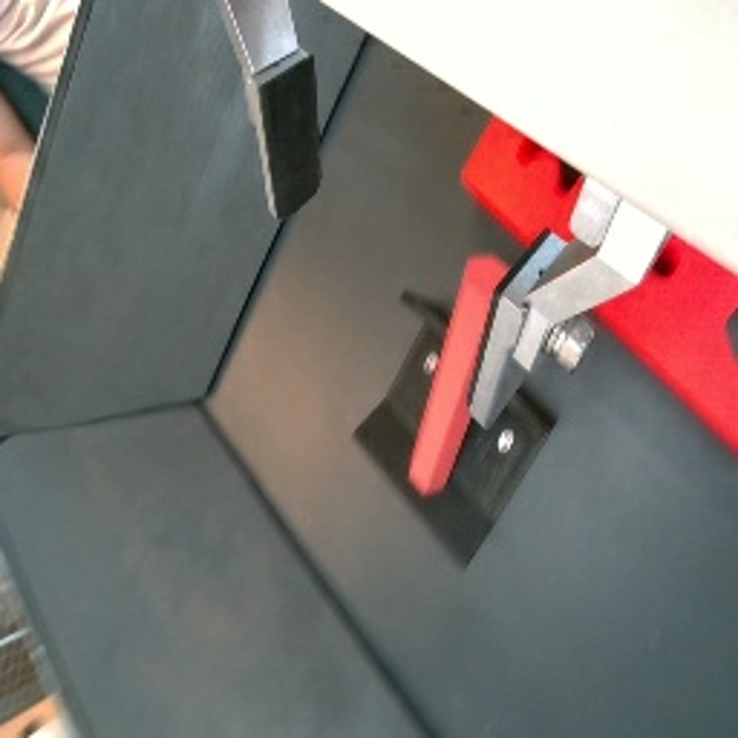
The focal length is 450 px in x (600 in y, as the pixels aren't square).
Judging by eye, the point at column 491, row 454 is 35.5 centimeters from the camera.
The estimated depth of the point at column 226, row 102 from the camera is 40.7 centimeters.
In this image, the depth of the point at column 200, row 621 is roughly 40.6 centimeters.
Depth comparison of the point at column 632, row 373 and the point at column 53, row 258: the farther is the point at column 53, row 258.
